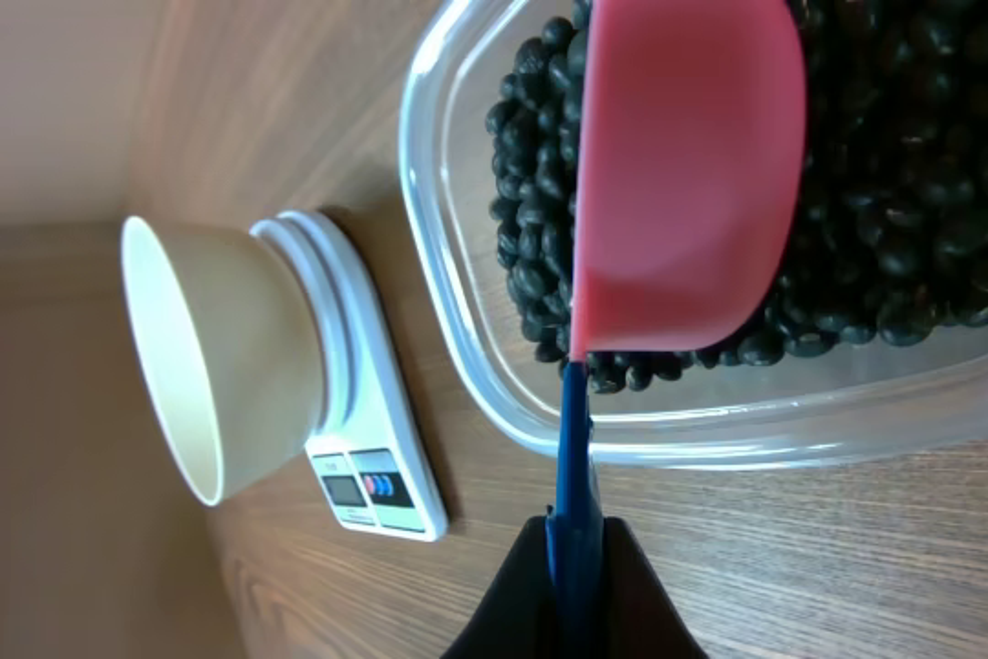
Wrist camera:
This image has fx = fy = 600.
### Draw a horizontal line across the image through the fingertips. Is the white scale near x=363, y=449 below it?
No.

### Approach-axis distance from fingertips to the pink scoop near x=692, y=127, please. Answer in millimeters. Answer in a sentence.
For the fingertips to be even with the pink scoop near x=692, y=127, the arm must advance 32 mm.

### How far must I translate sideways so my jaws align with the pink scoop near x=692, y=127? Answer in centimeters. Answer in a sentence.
To line the gripper up with the pink scoop near x=692, y=127, it needs to move 2 cm to the right.

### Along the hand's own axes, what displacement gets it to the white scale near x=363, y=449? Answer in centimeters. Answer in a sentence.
Measured from the fingertips in gripper coordinates, the white scale near x=363, y=449 lies 14 cm to the left, 15 cm down and 23 cm forward.

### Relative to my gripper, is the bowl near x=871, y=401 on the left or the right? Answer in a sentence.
To center on the bowl near x=871, y=401, the arm must translate right.

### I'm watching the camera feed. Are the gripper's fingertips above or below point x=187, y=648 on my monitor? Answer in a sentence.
The gripper's fingertips appear above point x=187, y=648 in the frame.

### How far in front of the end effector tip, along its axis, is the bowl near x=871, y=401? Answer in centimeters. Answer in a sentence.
The forward offset of the bowl near x=871, y=401 from the gripper's fingertips along the gripper's axis is 1 cm.

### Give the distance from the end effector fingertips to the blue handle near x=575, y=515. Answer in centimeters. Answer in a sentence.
Distance from the claw tips to the blue handle near x=575, y=515 is estimated at 2 cm.

